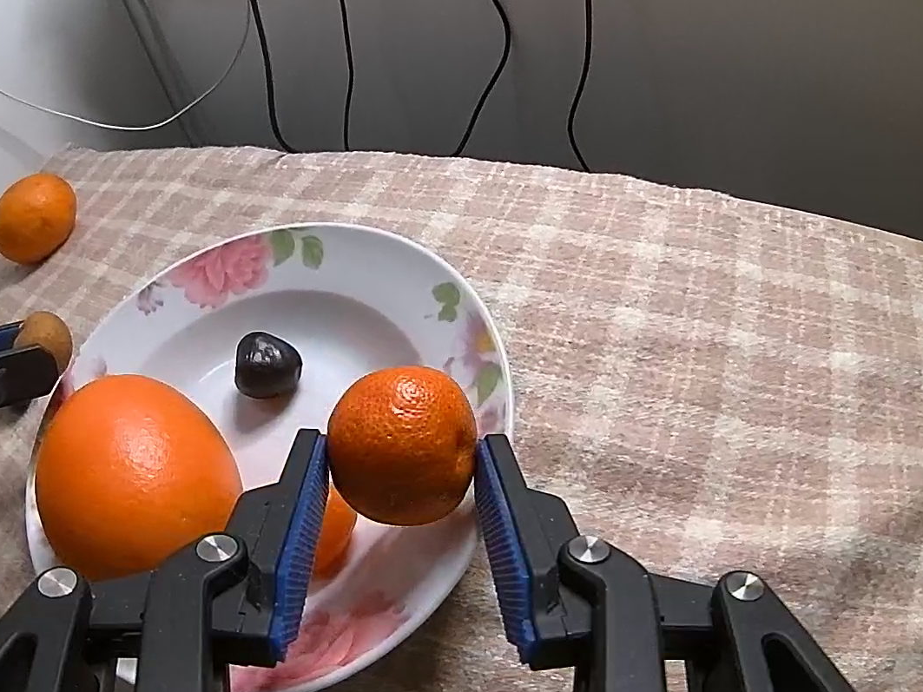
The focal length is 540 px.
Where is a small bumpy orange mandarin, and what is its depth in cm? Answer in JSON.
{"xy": [402, 446], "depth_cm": 10.8}
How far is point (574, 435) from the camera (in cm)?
16.6
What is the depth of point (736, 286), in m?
0.19
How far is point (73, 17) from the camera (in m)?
0.43
